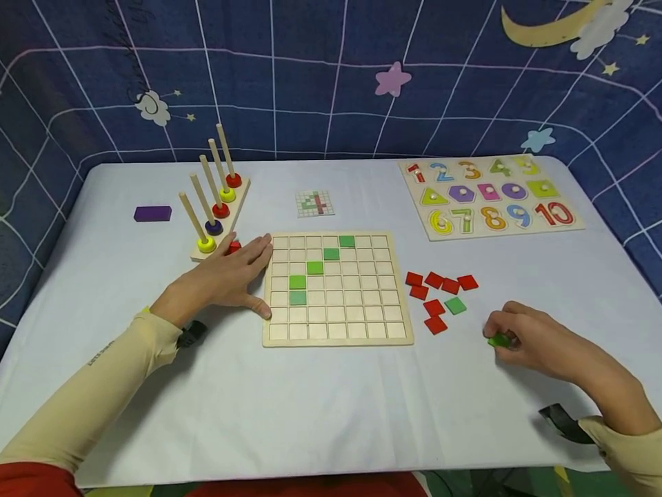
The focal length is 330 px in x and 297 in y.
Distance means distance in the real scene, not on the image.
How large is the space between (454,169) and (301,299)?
1.490 feet

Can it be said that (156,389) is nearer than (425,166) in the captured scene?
Yes

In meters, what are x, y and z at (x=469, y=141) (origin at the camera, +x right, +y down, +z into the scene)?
(0.296, -0.255, 0.739)

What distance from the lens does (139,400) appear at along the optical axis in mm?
424

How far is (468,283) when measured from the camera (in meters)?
0.568

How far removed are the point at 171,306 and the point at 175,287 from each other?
3.0cm

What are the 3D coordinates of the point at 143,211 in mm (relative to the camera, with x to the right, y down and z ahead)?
(-346, -76, 591)

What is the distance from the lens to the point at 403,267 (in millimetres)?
574

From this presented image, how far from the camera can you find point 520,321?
1.424 feet

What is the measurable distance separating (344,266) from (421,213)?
20.0 centimetres

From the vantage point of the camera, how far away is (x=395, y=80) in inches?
23.11

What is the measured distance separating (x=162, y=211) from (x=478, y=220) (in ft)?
1.932

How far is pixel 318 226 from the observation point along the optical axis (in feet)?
2.013

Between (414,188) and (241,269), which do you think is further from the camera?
(414,188)

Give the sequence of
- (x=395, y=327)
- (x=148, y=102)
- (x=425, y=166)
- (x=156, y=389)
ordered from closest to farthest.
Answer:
(x=156, y=389) → (x=395, y=327) → (x=148, y=102) → (x=425, y=166)

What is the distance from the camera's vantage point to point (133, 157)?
68.2 cm

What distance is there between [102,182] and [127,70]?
0.820 feet

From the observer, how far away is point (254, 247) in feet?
1.815

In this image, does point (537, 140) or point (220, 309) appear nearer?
point (220, 309)

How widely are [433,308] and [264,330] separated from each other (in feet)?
0.872

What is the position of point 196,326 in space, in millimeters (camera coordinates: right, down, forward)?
(-191, 124, 460)

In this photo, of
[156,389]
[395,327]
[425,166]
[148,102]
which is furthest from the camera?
[425,166]

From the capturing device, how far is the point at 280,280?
0.539 metres
